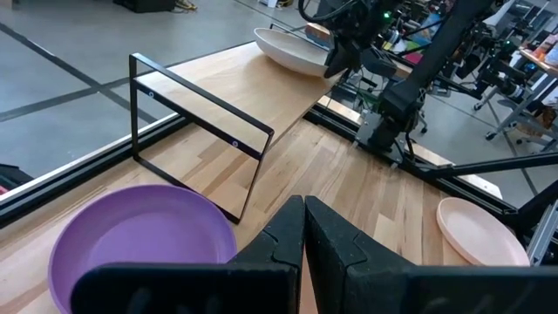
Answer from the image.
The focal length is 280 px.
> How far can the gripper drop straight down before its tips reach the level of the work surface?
27.1 cm
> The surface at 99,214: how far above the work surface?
1.8 cm
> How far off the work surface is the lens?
34.8 cm
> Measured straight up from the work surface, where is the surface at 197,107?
14.7 cm
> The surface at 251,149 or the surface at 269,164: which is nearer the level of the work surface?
the surface at 269,164
